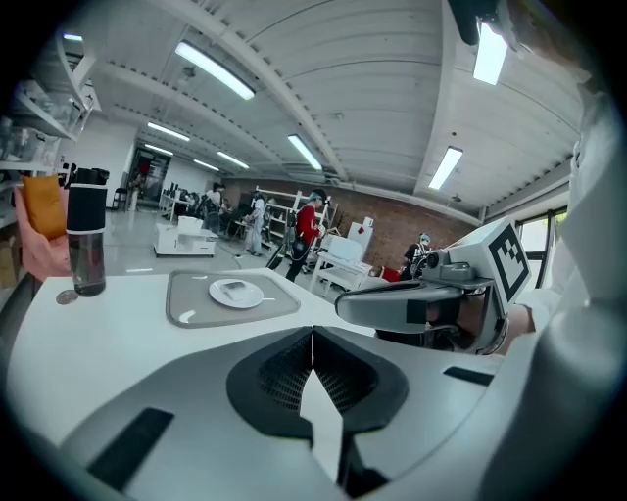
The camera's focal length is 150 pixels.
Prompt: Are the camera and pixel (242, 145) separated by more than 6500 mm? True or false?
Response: false

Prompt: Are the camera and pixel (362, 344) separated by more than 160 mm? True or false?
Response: false

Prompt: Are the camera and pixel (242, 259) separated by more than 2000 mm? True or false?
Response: true

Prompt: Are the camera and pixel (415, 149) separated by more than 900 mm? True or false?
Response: true

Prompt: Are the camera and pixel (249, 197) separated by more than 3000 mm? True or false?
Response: true

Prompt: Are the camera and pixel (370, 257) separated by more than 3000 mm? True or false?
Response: true

